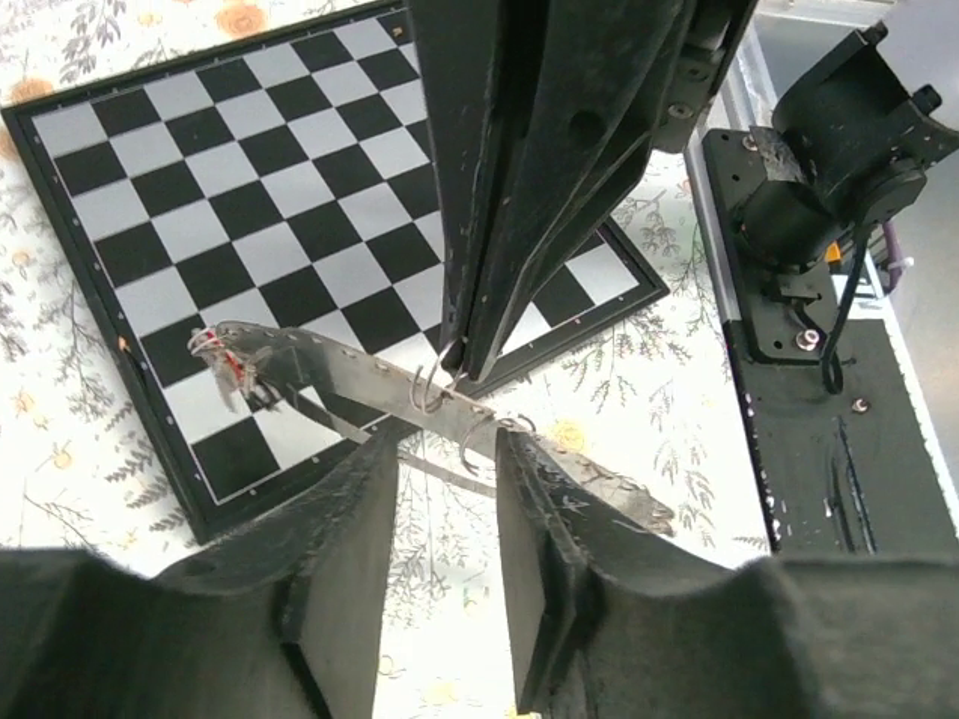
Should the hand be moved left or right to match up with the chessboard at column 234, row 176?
left

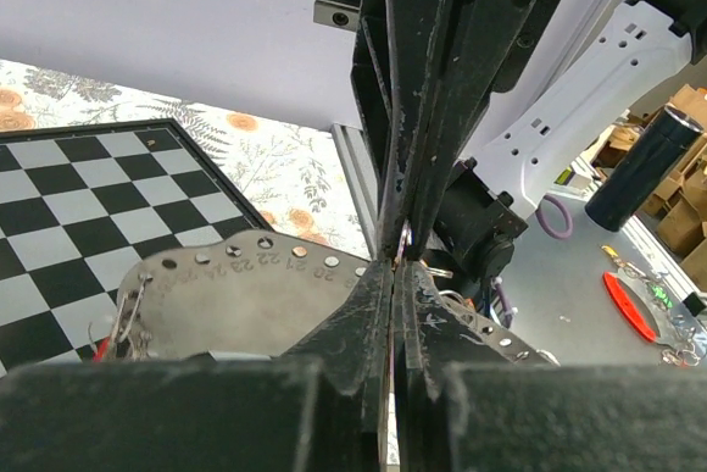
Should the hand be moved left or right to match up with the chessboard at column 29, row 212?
left

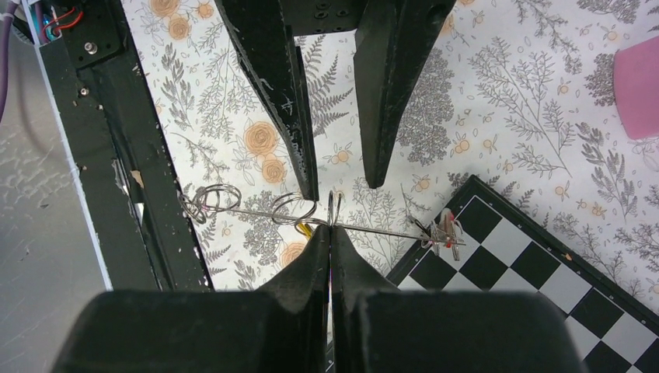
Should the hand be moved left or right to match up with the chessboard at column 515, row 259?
right

